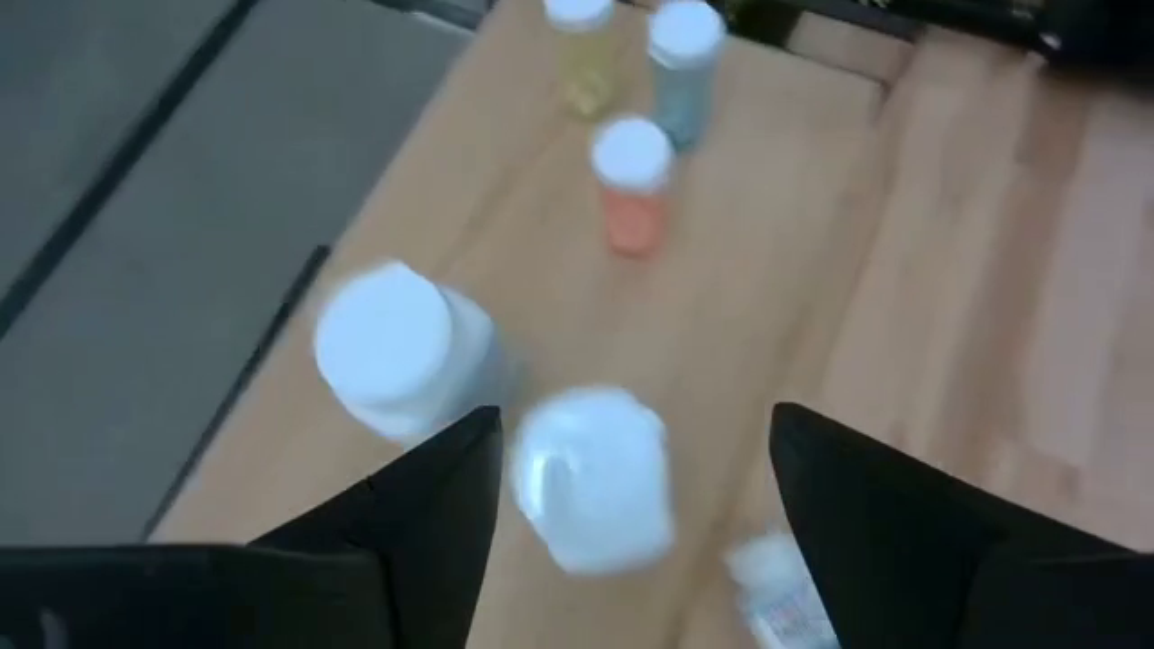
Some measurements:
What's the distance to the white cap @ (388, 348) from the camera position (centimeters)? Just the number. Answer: 15.5
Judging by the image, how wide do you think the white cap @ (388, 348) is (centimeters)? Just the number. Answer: 3.8
